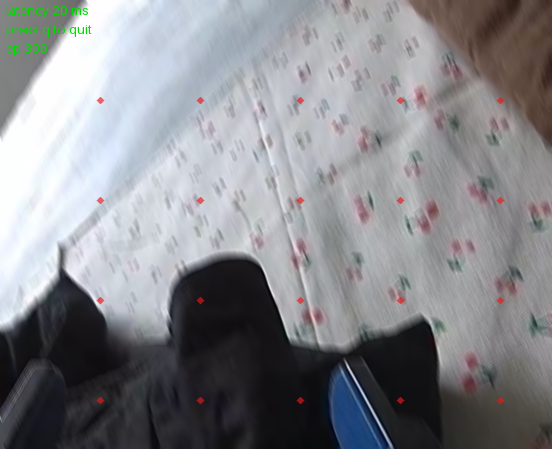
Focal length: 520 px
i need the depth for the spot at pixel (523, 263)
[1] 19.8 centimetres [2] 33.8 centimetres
1

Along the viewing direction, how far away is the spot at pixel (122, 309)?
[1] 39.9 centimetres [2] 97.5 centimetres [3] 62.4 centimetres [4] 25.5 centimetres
1

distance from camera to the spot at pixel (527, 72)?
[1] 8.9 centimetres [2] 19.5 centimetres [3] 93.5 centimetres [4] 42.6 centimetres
2

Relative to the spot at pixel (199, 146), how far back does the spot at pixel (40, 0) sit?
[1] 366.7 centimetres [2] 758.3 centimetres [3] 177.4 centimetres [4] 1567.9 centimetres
3

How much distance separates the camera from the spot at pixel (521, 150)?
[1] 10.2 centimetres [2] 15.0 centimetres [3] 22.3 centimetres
3

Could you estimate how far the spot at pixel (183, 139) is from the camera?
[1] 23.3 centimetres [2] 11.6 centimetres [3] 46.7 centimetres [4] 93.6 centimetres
3

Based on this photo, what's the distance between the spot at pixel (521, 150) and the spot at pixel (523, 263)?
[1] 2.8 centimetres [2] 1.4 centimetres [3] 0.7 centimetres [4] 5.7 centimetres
4

